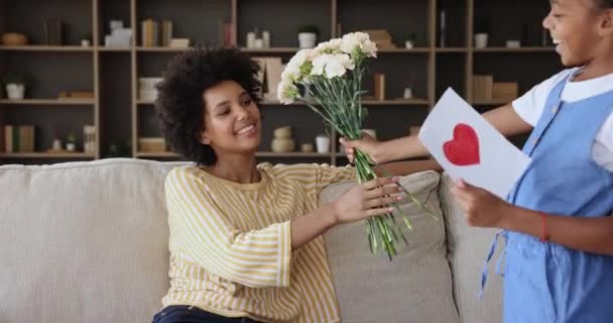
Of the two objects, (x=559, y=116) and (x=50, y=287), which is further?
(x=50, y=287)

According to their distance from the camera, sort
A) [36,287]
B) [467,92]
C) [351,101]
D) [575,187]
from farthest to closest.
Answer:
[467,92] → [36,287] → [351,101] → [575,187]

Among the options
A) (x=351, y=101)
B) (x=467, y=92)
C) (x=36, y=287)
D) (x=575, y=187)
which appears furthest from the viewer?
(x=467, y=92)

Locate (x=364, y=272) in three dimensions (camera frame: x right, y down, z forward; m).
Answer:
(0.16, 0.31, 2.19)

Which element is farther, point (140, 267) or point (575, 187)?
point (140, 267)

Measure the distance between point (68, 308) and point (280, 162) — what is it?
4.03 metres

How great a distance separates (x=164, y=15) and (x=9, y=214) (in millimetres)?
4076

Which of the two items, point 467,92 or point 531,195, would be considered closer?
point 531,195

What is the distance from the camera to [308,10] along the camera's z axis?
6.04 m

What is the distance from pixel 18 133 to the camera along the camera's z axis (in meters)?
5.87

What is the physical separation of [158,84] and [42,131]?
4.22 m

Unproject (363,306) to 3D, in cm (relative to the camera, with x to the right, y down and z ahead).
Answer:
(16, 40, 216)

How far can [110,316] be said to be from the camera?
211 cm

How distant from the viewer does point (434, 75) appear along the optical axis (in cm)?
566

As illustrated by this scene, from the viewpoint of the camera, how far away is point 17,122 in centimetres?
610

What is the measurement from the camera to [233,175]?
6.94 ft

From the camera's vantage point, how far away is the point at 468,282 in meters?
2.22

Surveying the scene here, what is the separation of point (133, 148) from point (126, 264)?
3751 mm

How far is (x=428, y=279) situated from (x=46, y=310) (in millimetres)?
1064

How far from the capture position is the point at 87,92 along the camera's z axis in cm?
595

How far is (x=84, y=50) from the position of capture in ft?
19.2

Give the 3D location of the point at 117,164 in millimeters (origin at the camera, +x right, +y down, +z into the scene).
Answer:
(-564, 8, 2309)

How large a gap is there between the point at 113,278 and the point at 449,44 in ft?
14.5
